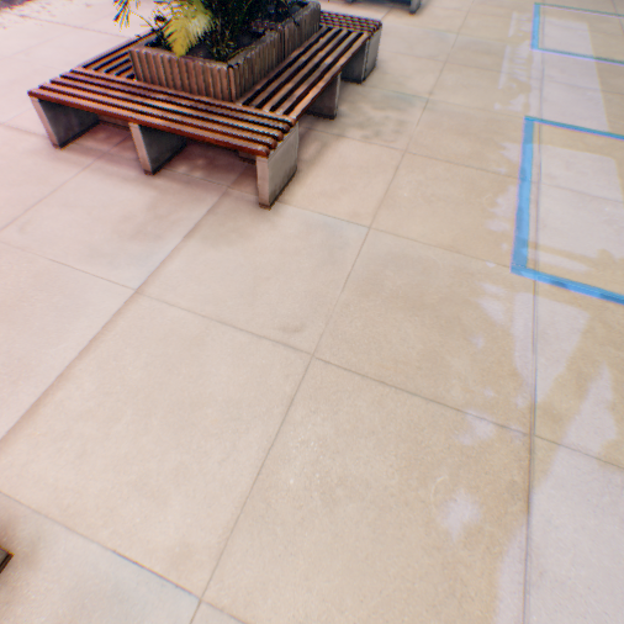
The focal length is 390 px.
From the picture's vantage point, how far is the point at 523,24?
777 cm

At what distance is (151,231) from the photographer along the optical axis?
353 centimetres

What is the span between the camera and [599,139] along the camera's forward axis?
16.3ft

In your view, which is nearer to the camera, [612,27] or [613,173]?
[613,173]

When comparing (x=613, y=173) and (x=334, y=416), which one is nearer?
(x=334, y=416)

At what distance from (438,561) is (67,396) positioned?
2404 mm

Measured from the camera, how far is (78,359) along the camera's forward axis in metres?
2.71

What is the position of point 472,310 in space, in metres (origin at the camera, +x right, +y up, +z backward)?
(1.28, 0.02, -3.17)

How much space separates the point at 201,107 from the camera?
3.73 metres

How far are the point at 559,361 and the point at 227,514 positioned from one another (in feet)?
8.15

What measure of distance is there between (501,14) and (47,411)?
34.6ft

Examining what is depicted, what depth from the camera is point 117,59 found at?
14.4 feet

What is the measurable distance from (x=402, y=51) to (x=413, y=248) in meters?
4.92

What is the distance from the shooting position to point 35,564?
6.61 ft

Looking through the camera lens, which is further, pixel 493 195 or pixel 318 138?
pixel 318 138

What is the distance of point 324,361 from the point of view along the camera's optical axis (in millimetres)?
2811

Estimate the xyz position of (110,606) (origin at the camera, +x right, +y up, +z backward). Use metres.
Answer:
(-0.97, -1.40, -1.93)

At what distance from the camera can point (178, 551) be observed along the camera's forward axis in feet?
6.83

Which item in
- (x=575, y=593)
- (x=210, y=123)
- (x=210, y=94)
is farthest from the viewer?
(x=210, y=94)

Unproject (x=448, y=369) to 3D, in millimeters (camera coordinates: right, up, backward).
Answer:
(961, -398, -2830)

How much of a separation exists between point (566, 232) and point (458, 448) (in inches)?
103

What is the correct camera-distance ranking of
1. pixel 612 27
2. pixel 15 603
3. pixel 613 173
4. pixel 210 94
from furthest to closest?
pixel 612 27
pixel 613 173
pixel 210 94
pixel 15 603

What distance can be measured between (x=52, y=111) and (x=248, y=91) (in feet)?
6.76
